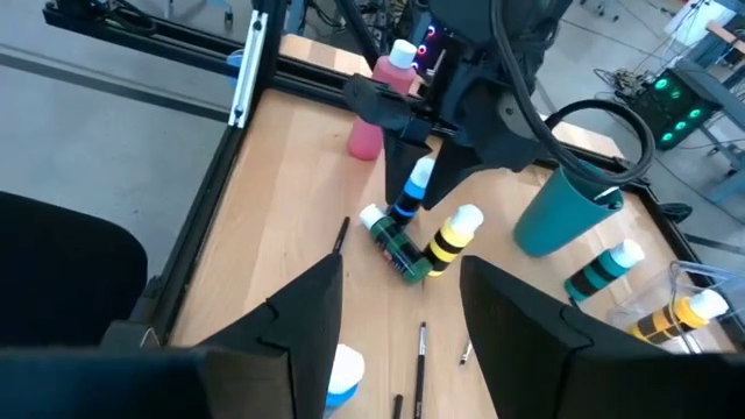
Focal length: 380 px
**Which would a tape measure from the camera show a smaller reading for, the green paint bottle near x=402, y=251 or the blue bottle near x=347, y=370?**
the blue bottle

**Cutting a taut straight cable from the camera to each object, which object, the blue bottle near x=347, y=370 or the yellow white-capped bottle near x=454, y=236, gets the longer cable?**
the yellow white-capped bottle

